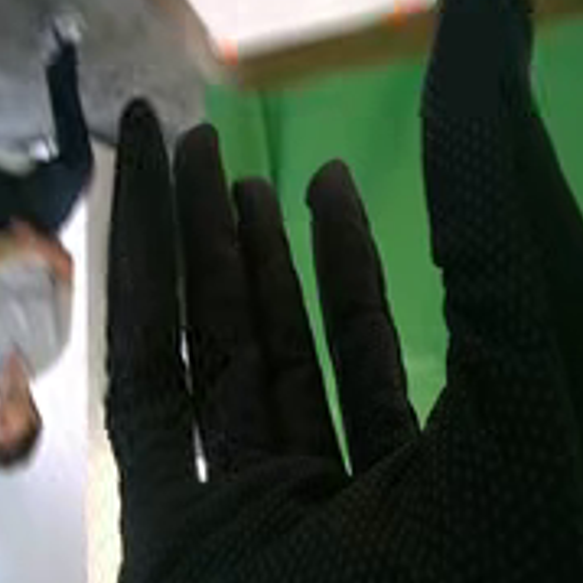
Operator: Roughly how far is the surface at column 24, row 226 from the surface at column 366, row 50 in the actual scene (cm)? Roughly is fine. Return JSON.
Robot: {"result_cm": 180}
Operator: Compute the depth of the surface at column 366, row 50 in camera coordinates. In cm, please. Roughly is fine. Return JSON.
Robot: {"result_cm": 33}
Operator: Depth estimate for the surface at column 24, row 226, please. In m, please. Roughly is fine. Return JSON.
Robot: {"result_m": 1.62}
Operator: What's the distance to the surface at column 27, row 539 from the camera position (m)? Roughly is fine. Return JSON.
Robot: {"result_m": 2.72}
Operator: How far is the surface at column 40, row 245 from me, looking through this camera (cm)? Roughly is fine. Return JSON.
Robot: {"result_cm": 166}
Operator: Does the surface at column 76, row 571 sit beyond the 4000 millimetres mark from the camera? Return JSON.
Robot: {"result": false}
